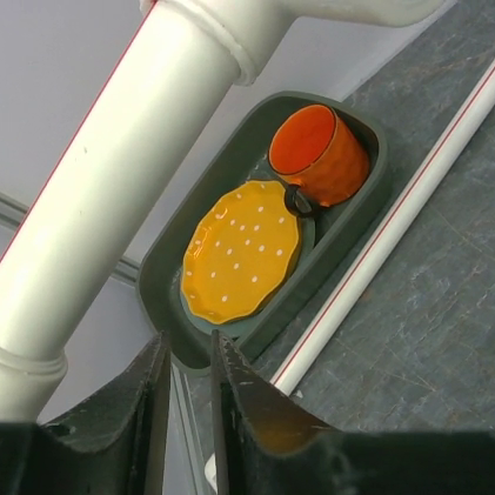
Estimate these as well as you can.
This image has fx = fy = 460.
Moving forward 16 centimetres along where it's aimed, does the hand stay short of the orange mug near (318,155)? Yes or no?
Yes
For this image, determine the depth of the white pipe near (325,323). In centimeters, please.
48.2
left shift needed to align gripper with the white pipe near (325,323)? Yes or no?
No
Would the gripper still be short of the yellow dotted plate near (241,253) after advancing 42 centimetres in the direction it points? Yes or no?
No
left or right of the gripper, the yellow dotted plate near (241,253)?
right
Estimate how far the orange mug near (318,155) sits to the left or right of the gripper tips. In centimeters, please. Use signs: + is right.
+13.0
